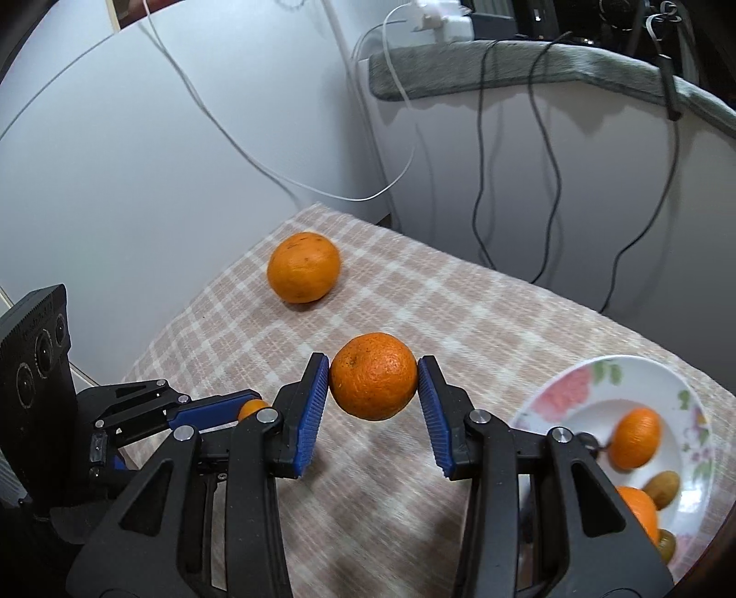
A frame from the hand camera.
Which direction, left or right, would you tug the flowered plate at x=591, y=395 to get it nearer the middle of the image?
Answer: Left.
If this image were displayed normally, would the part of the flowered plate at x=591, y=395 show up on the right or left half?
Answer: Right.
